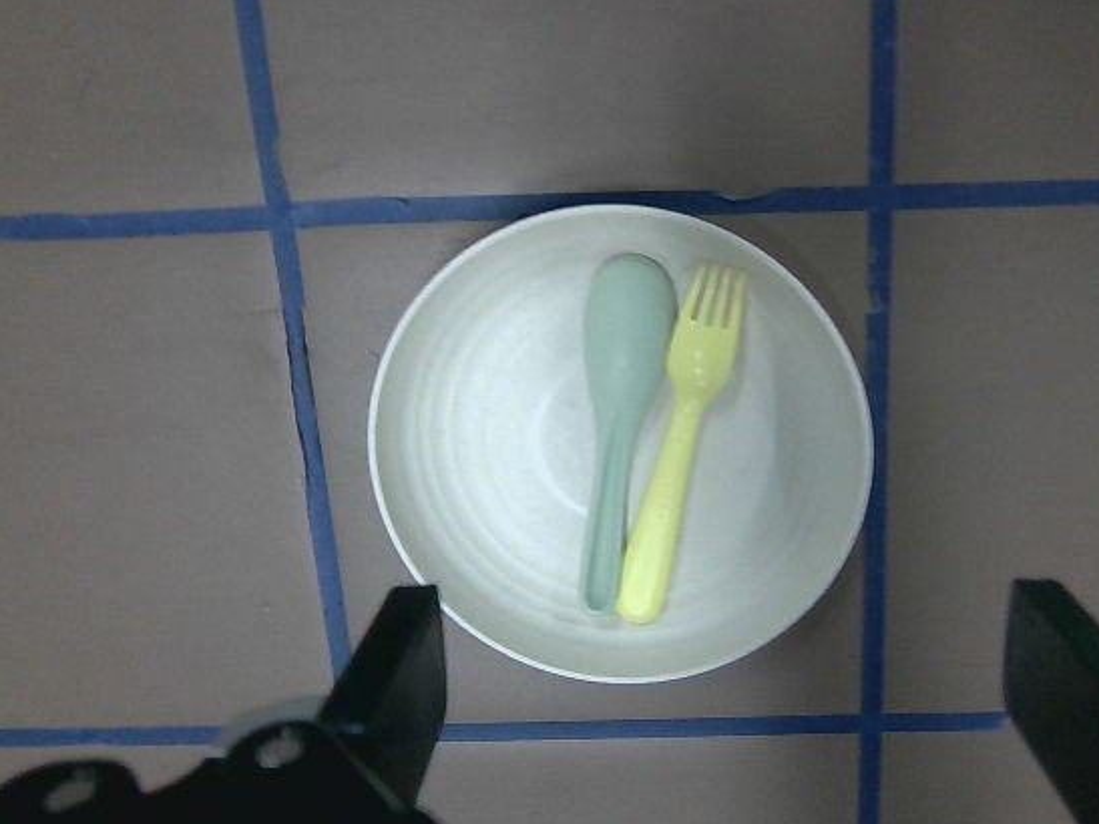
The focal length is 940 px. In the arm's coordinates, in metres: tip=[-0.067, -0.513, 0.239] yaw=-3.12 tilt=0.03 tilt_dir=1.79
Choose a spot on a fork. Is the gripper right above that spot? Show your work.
Fork: pixel (700, 358)
Going straight down, the gripper lands at: (693, 346)
Error right in the image ≈ 0.002 m
Error up in the image ≈ -0.005 m
Image right, in the arm's axes = (cos(yaw), sin(yaw)) = (cos(-3.12), sin(-3.12)) = (-1.000, -0.022)
Image up, in the arm's axes = (-sin(yaw), cos(yaw)) = (0.022, -1.000)
Move = error right · image right + error up · image up = 0.002 · (-1.000, -0.022) + (-0.005) · (0.022, -1.000) = (-0.002, 0.005) m
Target = tip + move = (-0.067, -0.513) + (-0.002, 0.005) = (-0.069, -0.508) m
Distance to move = √((-0.002)² + 0.005²) = 0.005 m
Lined up (within 0.02 m)? 0.005 < 0.02, so yes
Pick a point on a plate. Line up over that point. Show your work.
Plate: pixel (481, 425)
Going straight down, the gripper lands at: (693, 346)
Error right in the image ≈ -0.089 m
Error up in the image ≈ -0.035 m
Image right, in the arm's axes = (cos(yaw), sin(yaw)) = (cos(-3.12), sin(-3.12)) = (-1.000, -0.022)
Image up, in the arm's axes = (-sin(yaw), cos(yaw)) = (0.022, -1.000)
Move = error right · image right + error up · image up = -0.089 · (-1.000, -0.022) + (-0.035) · (0.022, -1.000) = (0.088, 0.037) m
Target = tip + move = (-0.067, -0.513) + (0.088, 0.037) = (0.021, -0.476) m
Distance to move = √(0.088² + 0.037²) = 0.095 m
Already lined up (within 0.02 m)? 0.095 ≥ 0.02, so no
